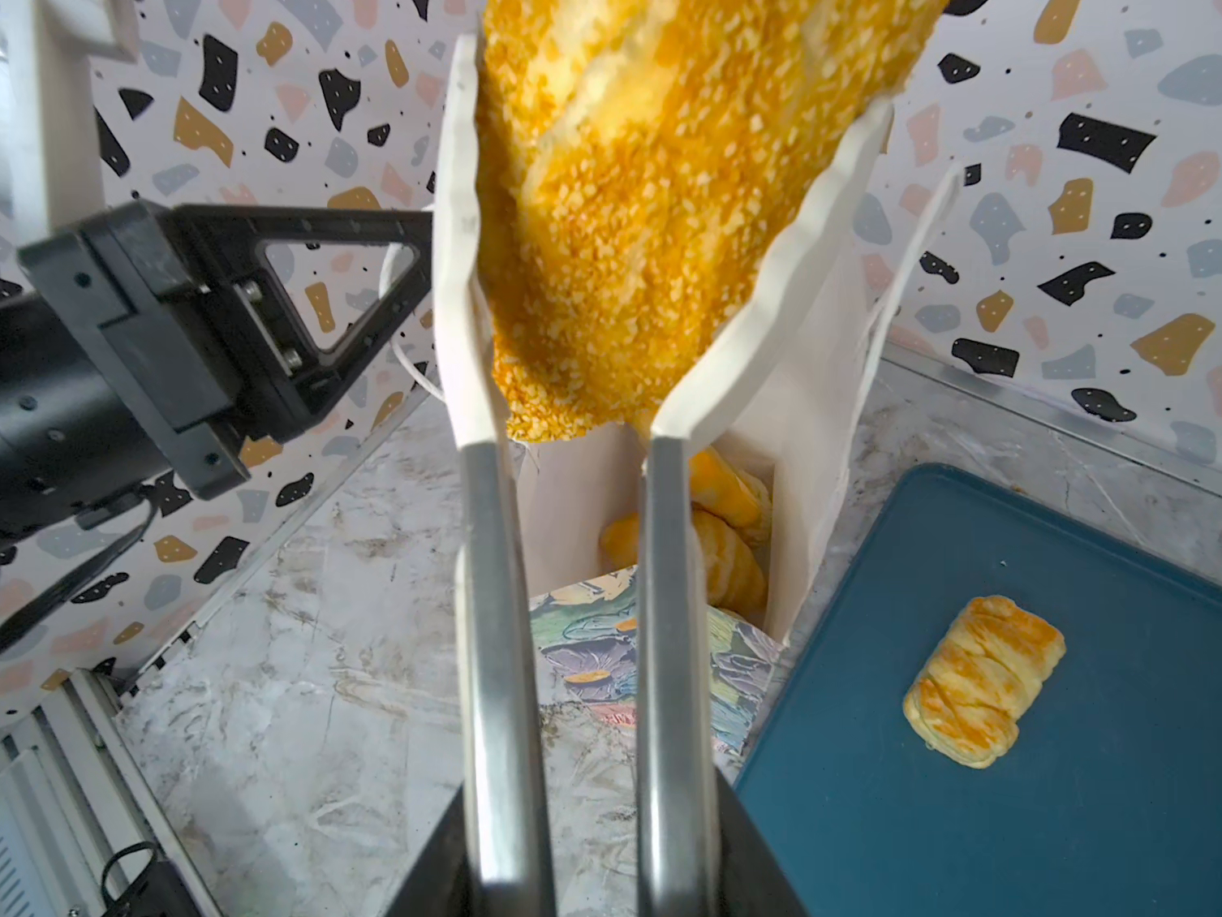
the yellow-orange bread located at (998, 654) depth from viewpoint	0.365 m.
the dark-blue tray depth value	0.342 m.
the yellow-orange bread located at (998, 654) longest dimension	0.110 m.
